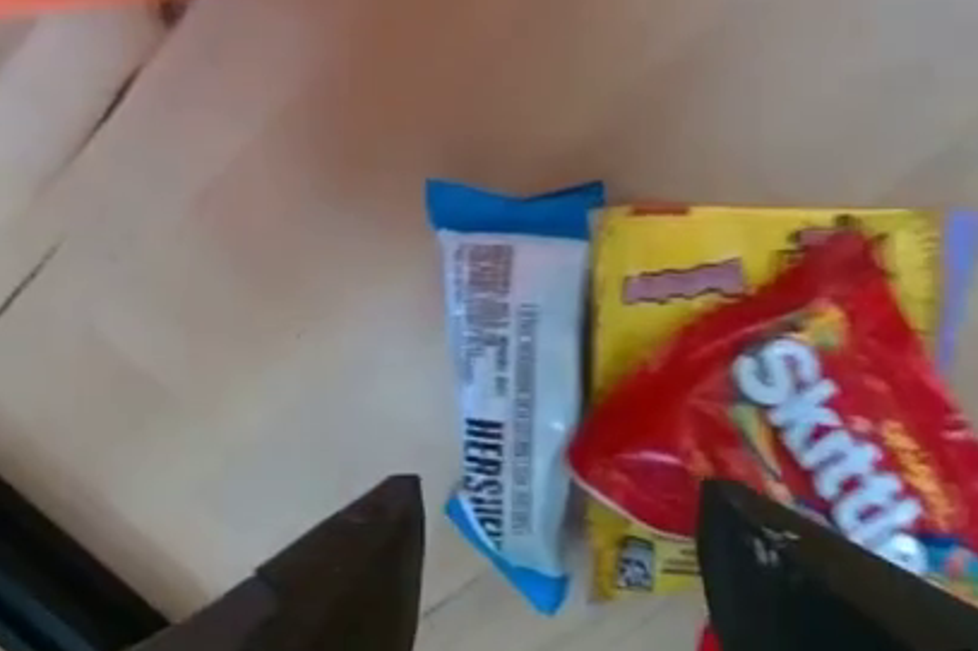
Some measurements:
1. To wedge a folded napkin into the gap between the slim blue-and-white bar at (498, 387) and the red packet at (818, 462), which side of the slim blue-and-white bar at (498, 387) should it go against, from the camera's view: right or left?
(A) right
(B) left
(A)
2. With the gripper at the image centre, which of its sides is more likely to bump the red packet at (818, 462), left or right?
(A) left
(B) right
(B)
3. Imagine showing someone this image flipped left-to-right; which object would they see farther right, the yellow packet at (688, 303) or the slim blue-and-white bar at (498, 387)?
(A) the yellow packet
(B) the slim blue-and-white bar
(B)
